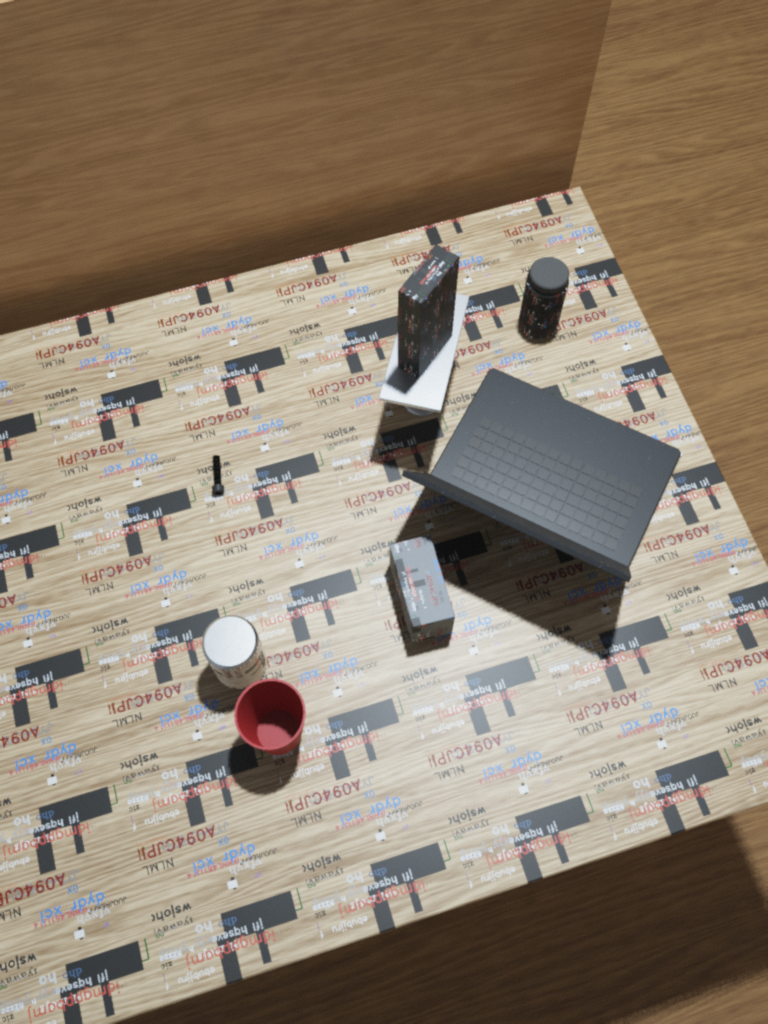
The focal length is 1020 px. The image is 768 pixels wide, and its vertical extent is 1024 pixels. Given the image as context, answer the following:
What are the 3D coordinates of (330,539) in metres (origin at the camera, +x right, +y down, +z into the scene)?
(-0.079, 0.040, 1.505)

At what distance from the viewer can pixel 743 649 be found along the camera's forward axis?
1.433 metres

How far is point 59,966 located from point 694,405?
1.776 m

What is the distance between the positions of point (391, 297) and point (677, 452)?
1.707 ft

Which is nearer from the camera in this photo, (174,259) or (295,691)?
(295,691)

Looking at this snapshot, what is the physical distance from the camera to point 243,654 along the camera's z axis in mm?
1323

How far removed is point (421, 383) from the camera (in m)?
1.432

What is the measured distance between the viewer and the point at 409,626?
1416mm

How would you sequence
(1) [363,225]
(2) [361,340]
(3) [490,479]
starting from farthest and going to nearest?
(1) [363,225], (2) [361,340], (3) [490,479]

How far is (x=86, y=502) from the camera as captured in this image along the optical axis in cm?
153.2

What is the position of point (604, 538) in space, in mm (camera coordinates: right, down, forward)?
(320, 39, 1488)

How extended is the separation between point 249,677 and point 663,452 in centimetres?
69.9

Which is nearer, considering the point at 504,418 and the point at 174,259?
the point at 504,418

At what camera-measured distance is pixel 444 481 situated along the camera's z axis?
1.498m

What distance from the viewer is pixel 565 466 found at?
5.038 ft

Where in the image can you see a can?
(234, 651)

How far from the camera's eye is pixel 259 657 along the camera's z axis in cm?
135.8

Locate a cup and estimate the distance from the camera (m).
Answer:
(270, 716), 1.397 m

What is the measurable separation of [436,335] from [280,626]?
0.462 metres
